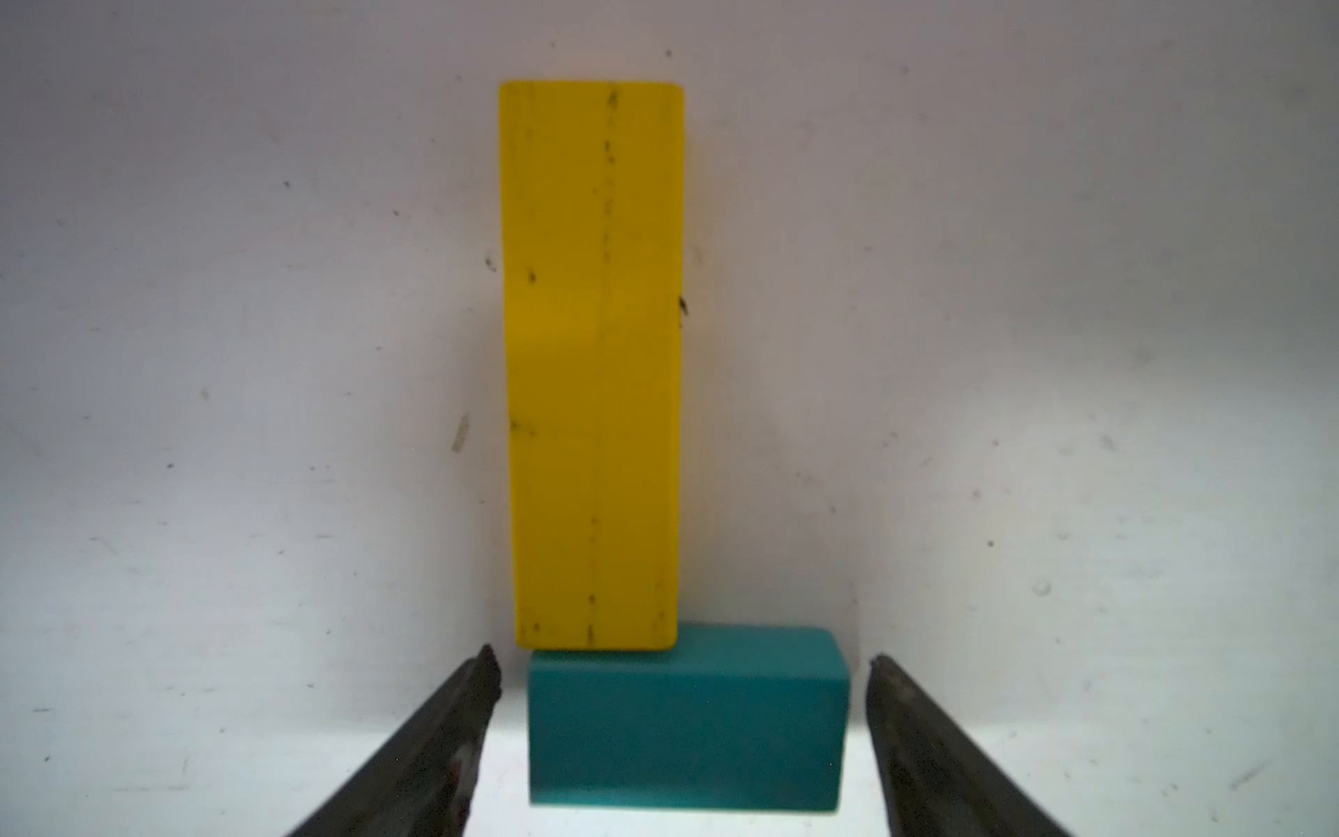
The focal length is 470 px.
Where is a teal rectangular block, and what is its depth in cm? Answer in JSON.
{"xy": [684, 716], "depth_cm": 8.7}
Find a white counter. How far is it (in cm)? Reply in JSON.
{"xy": [219, 361], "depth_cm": 8.9}
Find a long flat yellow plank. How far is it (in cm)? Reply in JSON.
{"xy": [595, 361], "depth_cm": 7.8}
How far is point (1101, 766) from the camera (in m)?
0.104
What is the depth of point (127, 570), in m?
0.095
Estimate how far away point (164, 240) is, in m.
0.086
